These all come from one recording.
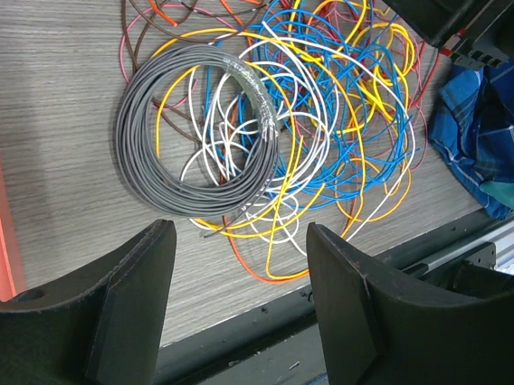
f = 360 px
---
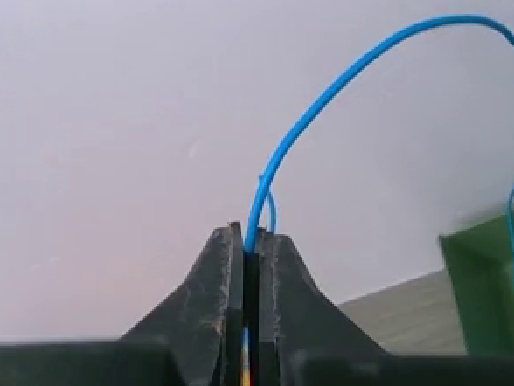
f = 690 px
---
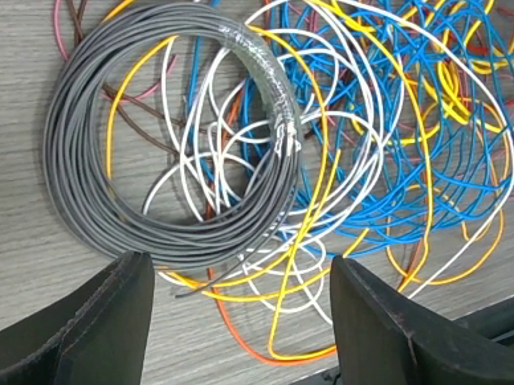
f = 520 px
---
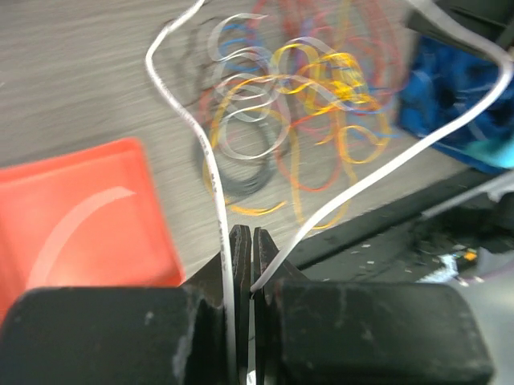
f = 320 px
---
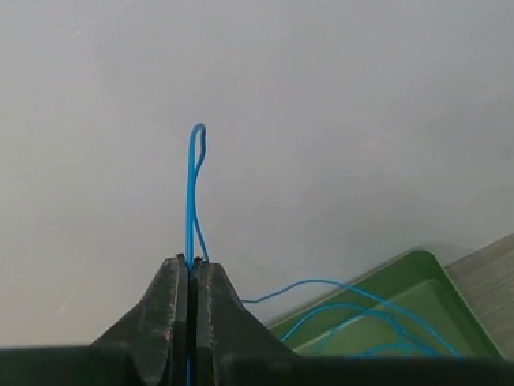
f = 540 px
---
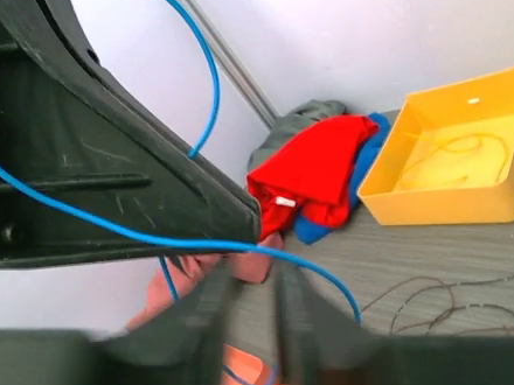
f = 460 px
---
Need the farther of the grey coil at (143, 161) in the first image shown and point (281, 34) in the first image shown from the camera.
point (281, 34) in the first image shown
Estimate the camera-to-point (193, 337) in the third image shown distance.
approx. 27.1 centimeters
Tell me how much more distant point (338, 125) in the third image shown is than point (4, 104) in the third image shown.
approx. 7.3 centimeters
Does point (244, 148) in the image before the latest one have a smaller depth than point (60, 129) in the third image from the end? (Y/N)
Y
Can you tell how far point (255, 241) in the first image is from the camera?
approx. 30.1 centimeters
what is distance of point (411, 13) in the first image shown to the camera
approx. 28.1 centimeters
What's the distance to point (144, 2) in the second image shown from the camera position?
approx. 26.9 centimeters
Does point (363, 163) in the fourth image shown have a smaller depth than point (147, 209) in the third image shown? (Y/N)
N
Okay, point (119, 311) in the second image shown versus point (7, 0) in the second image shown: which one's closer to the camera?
point (7, 0) in the second image shown
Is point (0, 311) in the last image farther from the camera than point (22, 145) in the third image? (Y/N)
Y
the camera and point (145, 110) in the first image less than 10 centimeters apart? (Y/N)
N
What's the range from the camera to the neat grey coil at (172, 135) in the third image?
approx. 23.9 centimeters
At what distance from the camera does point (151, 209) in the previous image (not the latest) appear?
approx. 33.1 centimeters
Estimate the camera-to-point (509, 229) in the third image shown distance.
approx. 39.2 centimeters
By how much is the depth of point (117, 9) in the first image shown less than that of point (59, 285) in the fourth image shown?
15.7 centimeters
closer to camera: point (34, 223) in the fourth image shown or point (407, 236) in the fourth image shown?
point (34, 223) in the fourth image shown
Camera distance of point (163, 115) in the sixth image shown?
approx. 87.0 centimeters
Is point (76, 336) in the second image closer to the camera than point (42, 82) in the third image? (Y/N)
N
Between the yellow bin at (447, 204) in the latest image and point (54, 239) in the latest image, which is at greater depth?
the yellow bin at (447, 204) in the latest image
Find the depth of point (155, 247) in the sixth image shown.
approx. 13.7 centimeters
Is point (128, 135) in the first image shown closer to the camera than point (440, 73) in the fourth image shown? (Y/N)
Y
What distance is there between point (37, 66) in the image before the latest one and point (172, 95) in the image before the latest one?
approx. 6.7 centimeters
